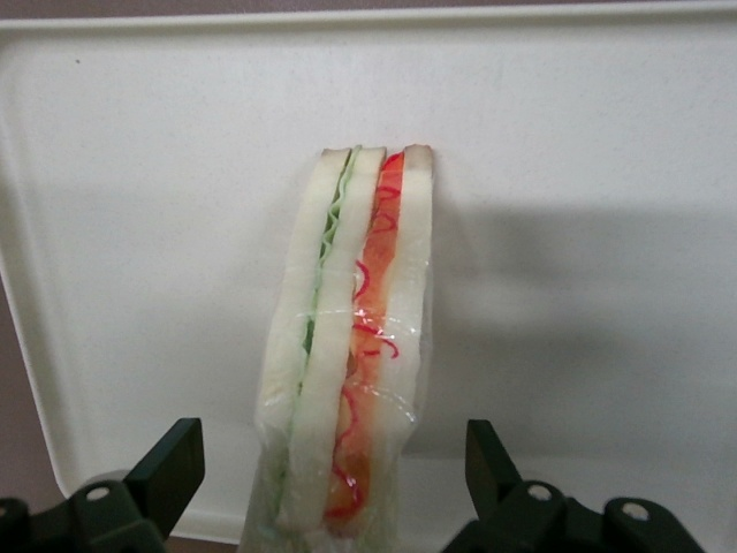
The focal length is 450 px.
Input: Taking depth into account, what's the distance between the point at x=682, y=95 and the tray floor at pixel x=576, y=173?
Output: ~4.4 centimeters.
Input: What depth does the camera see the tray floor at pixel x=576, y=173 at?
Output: ~17.7 centimeters.
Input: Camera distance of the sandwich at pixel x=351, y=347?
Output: ~13.5 centimeters.
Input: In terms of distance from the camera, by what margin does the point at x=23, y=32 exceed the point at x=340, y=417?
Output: ~6.3 centimeters.
